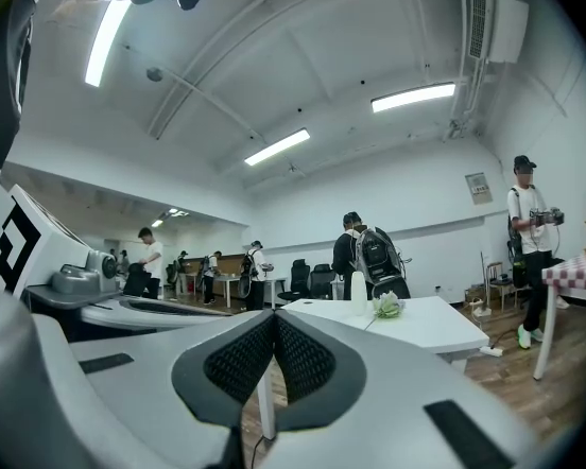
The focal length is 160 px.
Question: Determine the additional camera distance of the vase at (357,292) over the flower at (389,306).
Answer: Something like 0.1 metres.

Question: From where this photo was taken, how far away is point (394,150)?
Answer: Around 2.7 metres.

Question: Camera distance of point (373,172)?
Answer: I'd say 2.9 metres.

